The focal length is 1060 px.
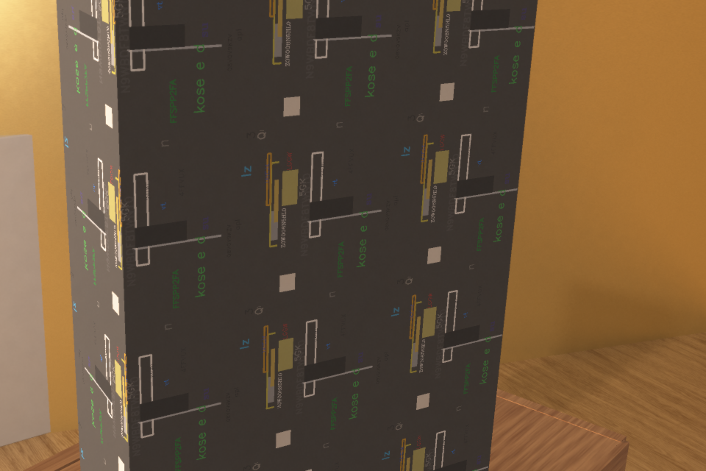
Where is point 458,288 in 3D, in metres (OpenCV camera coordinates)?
(0.044, 0.022, 0.437)

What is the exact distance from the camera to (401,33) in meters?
0.382

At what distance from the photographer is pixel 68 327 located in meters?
3.303

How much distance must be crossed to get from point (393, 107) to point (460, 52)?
0.113 feet

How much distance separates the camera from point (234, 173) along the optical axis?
0.365m

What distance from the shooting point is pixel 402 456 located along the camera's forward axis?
452 millimetres

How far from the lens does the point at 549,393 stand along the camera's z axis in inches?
149.82

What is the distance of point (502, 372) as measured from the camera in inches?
155.29

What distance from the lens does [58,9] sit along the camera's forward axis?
37.5cm

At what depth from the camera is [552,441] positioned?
590mm

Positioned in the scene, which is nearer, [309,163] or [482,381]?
[309,163]

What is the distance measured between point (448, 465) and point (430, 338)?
6.7cm

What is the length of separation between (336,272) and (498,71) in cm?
10.1

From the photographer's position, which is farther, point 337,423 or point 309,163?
point 337,423

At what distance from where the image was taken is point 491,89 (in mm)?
412

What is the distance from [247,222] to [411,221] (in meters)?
0.072

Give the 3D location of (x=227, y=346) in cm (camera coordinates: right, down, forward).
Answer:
(-4.6, 4.1, 38.7)

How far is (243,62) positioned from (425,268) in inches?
4.73

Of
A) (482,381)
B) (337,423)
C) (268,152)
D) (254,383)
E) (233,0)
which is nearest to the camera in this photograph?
(233,0)

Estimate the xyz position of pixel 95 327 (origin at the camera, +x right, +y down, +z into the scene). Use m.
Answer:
(-0.096, 0.034, 0.394)

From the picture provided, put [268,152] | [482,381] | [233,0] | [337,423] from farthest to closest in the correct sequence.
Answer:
[482,381] → [337,423] → [268,152] → [233,0]

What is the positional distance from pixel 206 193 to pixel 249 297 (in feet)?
0.149
